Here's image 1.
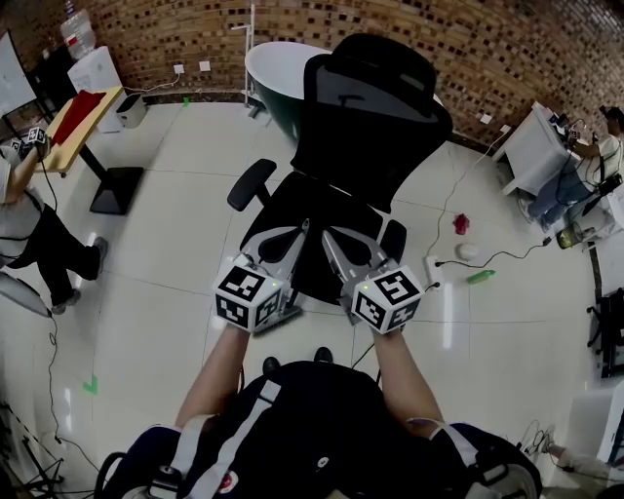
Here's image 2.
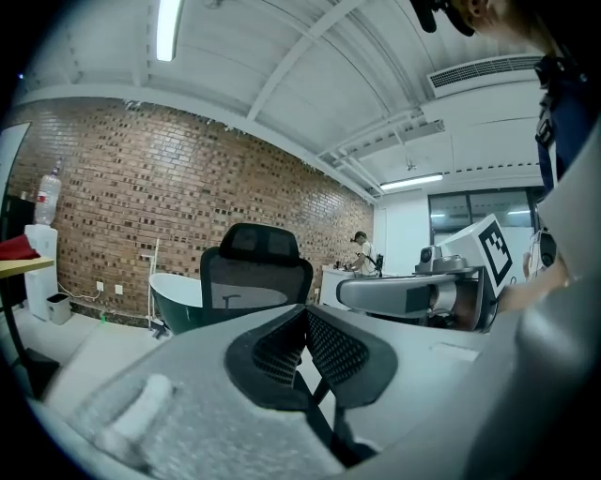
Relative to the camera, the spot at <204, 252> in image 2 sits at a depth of 0.55 m.
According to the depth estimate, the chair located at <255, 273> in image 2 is 0.60 m from the camera.
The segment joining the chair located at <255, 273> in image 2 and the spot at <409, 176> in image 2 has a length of 3.37 m.
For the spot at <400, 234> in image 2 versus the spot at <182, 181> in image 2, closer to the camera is the spot at <182, 181> in image 2.
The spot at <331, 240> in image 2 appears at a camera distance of 2.47 m.
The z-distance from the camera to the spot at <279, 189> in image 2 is 1.88 m.
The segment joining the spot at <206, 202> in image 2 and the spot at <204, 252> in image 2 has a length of 1.05 m.
